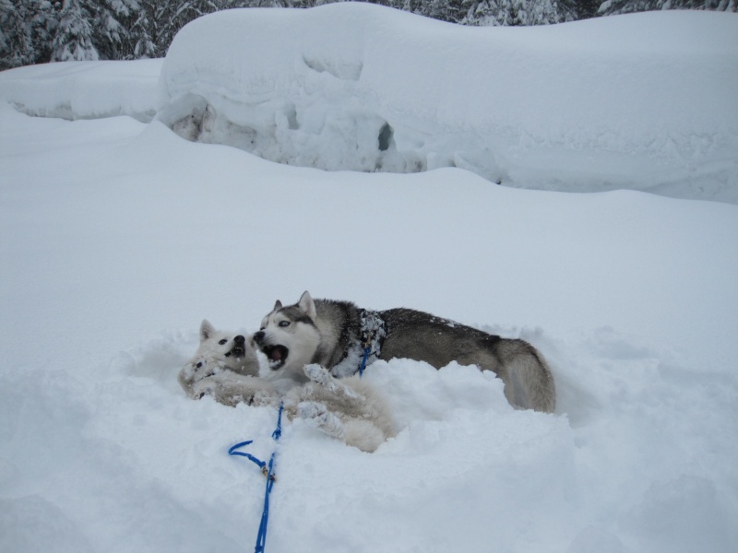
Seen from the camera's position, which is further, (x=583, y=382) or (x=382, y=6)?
(x=382, y=6)

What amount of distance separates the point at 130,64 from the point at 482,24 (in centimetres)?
1559

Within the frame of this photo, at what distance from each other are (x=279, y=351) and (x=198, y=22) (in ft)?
33.8

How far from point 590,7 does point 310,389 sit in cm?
2665

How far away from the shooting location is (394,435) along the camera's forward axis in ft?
7.61

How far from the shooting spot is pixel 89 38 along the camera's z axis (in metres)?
23.3

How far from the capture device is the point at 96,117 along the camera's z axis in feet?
56.0

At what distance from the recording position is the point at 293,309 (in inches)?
127

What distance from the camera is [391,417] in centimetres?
240

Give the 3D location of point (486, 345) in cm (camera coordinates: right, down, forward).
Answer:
(78, 46, 281)

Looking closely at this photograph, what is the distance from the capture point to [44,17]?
22625 mm

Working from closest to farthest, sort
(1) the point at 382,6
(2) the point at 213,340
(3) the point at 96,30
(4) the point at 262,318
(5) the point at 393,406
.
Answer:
(5) the point at 393,406
(2) the point at 213,340
(4) the point at 262,318
(1) the point at 382,6
(3) the point at 96,30

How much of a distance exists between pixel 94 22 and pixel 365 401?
30.8 m

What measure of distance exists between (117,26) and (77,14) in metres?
2.36

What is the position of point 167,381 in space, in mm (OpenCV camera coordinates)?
(-1392, 723, 2912)

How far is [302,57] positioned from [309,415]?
338 inches

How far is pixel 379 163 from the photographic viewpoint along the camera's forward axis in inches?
349

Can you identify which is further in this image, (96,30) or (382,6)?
(96,30)

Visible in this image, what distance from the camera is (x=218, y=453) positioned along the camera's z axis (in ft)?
5.55

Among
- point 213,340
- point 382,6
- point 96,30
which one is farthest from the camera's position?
point 96,30

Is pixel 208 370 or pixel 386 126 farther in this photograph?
pixel 386 126

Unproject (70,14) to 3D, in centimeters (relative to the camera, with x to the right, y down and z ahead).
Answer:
(-1565, -1376, 2211)

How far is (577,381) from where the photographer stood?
2736mm
